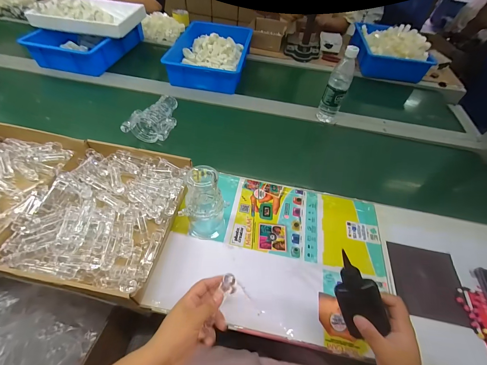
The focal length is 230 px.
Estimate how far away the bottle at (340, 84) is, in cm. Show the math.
Edges: (354, 45), (323, 122)
Physical size ~ 25.0 cm
Apparent size = sqrt((354 - 323)**2 + (122 - 45)**2) = 83 px
Distance from the camera = focal length * physical size / apparent size = 230 * 25.0 / 83 = 69.3 cm
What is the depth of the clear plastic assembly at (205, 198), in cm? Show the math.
Edges: (209, 166), (198, 238)
Physical size ~ 14.3 cm
Apparent size = sqrt((209 - 198)**2 + (238 - 166)**2) = 73 px
Distance from the camera = focal length * physical size / apparent size = 230 * 14.3 / 73 = 45.1 cm
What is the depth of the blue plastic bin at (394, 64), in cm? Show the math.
Edges: (350, 44), (431, 55)
Physical size ~ 38.0 cm
Apparent size = sqrt((431 - 350)**2 + (55 - 44)**2) = 82 px
Distance from the camera = focal length * physical size / apparent size = 230 * 38.0 / 82 = 106.6 cm
